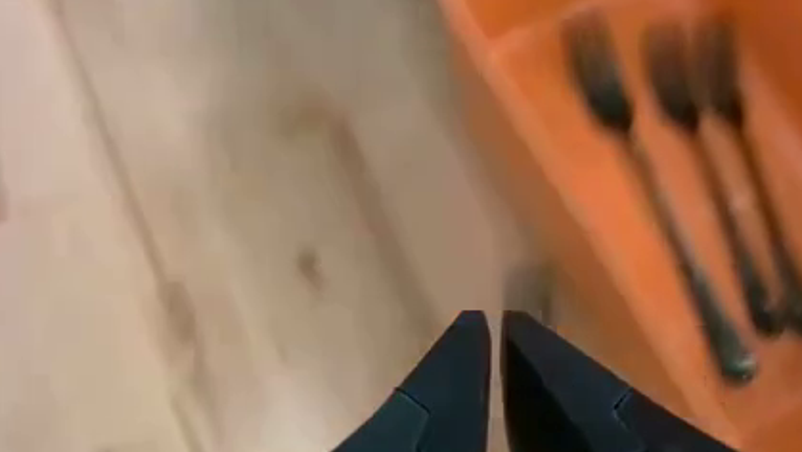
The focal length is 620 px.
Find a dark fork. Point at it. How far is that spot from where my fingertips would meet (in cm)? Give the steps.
Where the fingertips would meet: pixel (505, 343), depth ≈ 10.9 cm
Dark fork: pixel (588, 41), depth ≈ 33.8 cm
Forward = object depth - fingertip depth = 33.8 - 10.9 = 22.9 cm
Right of the fingertips ≈ 6.8 cm
Down from the fingertips ≈ -12.5 cm
Straight-line distance = √(forward² + right² + down²) = √(22.9² + 6.8² + (-12.5)²) = 27.0 cm
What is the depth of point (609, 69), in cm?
33.6
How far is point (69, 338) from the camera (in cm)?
30.1
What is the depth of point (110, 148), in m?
0.33
